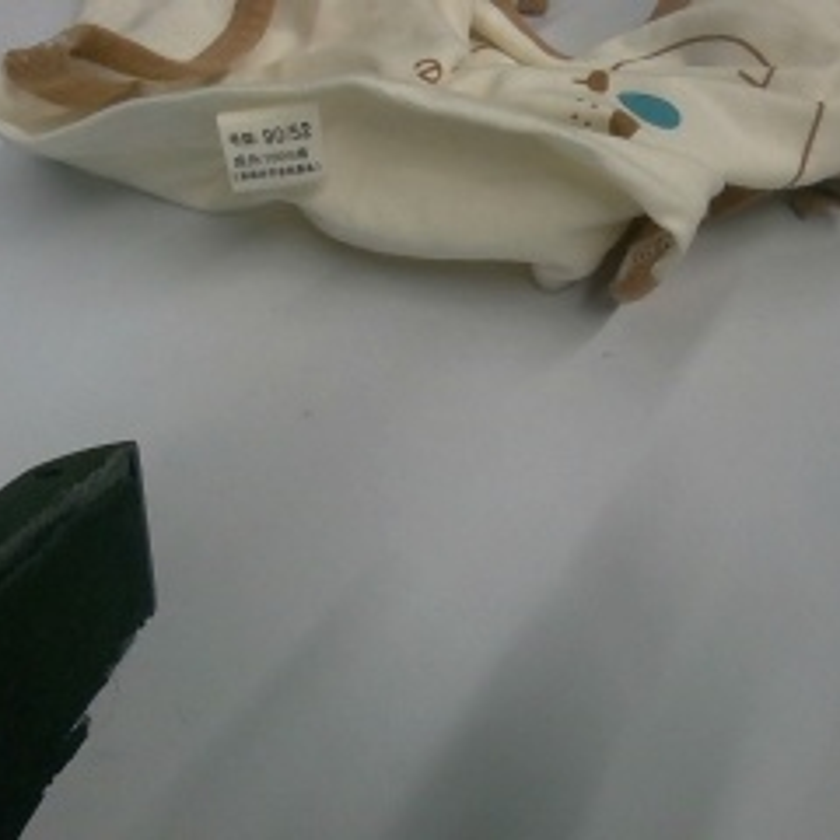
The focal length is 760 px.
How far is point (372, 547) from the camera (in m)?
0.146
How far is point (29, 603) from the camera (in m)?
0.065
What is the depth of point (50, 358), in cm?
15.6
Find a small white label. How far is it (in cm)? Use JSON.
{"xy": [271, 148], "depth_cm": 16.5}
